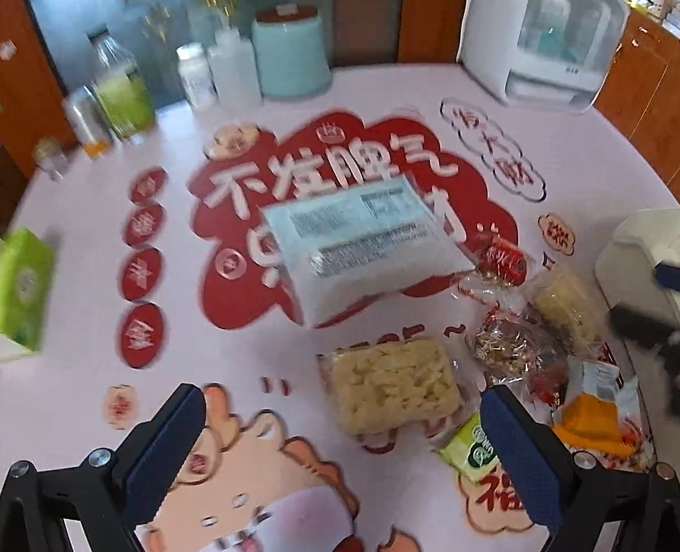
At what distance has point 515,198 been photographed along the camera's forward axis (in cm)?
34.0

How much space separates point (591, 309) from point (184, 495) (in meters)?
0.37

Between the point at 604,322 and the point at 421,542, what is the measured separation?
0.24 meters

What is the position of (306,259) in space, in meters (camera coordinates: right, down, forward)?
(-0.026, -0.013, 0.261)

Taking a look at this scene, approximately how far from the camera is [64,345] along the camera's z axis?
24.9 cm

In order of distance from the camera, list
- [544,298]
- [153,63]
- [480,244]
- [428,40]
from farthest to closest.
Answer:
[428,40], [153,63], [480,244], [544,298]

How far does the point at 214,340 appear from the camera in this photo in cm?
25.6

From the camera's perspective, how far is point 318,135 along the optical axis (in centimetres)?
39.2

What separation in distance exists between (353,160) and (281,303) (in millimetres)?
191

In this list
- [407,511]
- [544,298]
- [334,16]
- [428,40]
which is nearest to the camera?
[407,511]

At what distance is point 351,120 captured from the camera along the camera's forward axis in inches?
16.12

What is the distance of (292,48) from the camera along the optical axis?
36.8 cm

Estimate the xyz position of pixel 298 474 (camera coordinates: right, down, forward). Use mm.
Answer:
(-30, 139, 205)

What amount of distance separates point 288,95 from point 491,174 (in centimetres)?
29.8

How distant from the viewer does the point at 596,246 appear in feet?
1.01

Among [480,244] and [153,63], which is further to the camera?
[153,63]

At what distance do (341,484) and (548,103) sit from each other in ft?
2.07

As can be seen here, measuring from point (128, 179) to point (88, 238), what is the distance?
0.10m

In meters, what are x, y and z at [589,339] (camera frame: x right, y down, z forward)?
(0.217, 0.052, 0.227)

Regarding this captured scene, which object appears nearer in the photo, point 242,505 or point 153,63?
point 242,505

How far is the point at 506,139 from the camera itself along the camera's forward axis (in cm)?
40.0

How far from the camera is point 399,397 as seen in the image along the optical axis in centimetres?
20.6

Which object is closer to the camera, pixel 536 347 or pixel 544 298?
pixel 536 347
